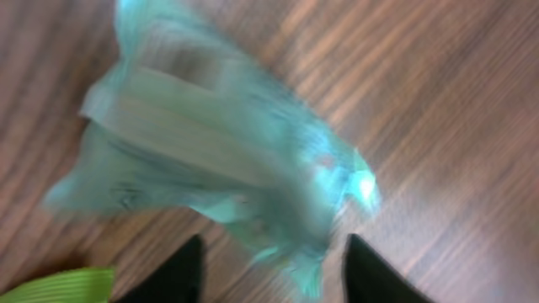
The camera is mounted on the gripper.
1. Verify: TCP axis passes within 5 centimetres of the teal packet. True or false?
True
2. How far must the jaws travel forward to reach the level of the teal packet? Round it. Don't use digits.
Four centimetres
